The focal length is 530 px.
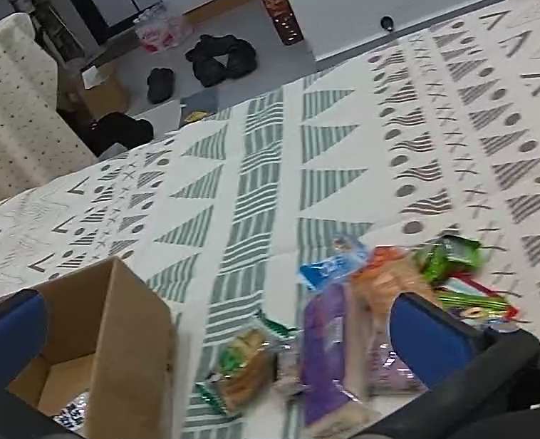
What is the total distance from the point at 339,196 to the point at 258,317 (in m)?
0.160

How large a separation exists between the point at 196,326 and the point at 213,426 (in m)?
0.111

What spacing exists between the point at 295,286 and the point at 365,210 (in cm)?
9.5

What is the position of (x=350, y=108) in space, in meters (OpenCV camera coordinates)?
(0.097, -0.129, 0.615)

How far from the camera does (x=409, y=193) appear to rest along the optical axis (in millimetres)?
464

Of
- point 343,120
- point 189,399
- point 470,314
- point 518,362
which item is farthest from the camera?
point 343,120

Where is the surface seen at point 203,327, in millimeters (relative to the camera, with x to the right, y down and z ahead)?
(-57, 95, 458)

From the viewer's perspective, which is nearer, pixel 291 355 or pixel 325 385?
pixel 325 385

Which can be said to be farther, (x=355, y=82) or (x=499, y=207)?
(x=355, y=82)

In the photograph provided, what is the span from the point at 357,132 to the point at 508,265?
10.32 inches

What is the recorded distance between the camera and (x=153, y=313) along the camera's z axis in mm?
417

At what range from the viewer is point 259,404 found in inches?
14.50

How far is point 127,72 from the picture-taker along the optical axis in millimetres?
2648

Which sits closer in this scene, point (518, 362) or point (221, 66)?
point (518, 362)

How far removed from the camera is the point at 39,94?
1.089m

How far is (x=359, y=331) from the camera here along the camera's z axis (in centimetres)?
34.5

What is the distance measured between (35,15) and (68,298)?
10.360 feet

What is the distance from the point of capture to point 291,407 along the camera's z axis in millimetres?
356

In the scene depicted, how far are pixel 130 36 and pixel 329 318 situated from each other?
3.153 m

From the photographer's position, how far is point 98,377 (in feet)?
1.037

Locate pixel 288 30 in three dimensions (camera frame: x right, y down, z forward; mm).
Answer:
(81, -726, 1965)

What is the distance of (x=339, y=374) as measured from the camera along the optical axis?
0.326m

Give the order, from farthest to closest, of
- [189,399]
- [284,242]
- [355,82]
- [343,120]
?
[355,82] > [343,120] > [284,242] > [189,399]
